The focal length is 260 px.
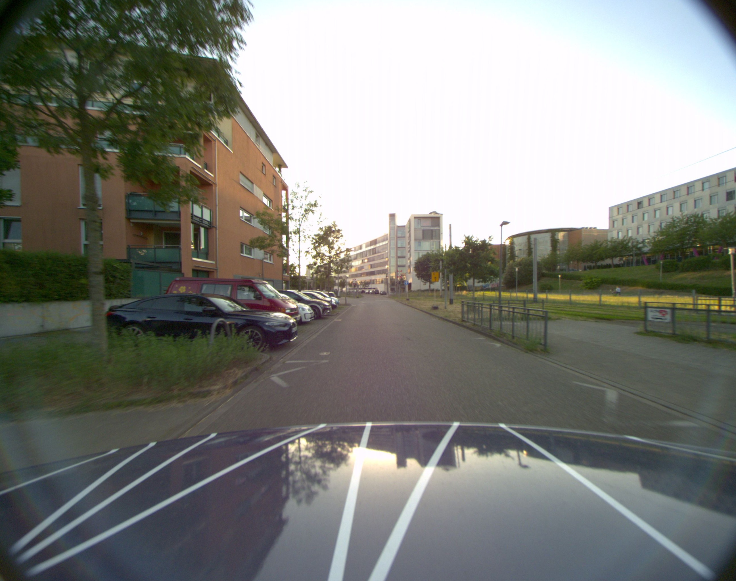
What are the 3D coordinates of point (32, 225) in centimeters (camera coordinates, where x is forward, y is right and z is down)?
(1299, -1696, -343)

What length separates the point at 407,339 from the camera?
8.85 meters

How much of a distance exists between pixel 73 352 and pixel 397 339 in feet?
25.3

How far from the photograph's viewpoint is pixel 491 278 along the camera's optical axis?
1689 cm

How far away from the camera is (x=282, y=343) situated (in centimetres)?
662

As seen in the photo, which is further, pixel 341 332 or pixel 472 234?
pixel 472 234

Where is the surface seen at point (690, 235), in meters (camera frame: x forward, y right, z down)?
(56.81, 70.52, -12.67)

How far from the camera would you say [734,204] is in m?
56.8

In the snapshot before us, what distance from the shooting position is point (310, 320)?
1199 centimetres

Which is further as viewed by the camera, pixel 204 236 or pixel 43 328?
pixel 204 236

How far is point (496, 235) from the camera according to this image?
1434cm

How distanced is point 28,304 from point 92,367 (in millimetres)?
7134

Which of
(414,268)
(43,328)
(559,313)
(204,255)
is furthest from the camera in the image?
(414,268)

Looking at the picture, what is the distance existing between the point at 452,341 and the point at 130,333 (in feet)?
29.1

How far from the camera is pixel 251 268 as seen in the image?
22.0 m

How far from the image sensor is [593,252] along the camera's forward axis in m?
77.1

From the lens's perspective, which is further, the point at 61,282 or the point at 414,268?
the point at 414,268

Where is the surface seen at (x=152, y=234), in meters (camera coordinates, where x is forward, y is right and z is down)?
(15.45, -12.94, -3.51)

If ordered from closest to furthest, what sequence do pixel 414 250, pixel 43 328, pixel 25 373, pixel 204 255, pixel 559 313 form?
1. pixel 25 373
2. pixel 43 328
3. pixel 559 313
4. pixel 204 255
5. pixel 414 250

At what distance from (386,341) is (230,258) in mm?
15215

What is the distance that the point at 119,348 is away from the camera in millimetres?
4983

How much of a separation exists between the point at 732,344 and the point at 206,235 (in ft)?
73.7

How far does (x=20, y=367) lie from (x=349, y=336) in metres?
7.25
